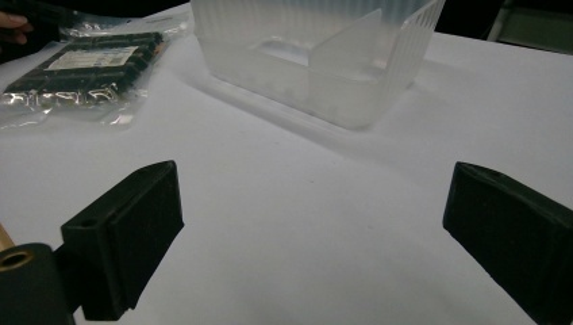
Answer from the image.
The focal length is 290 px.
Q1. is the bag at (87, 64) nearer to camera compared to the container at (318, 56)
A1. no

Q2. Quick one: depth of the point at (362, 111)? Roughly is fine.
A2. ~10 inches

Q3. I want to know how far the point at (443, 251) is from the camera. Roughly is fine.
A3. ~7 inches

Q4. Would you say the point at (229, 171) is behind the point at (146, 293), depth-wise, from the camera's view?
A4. yes

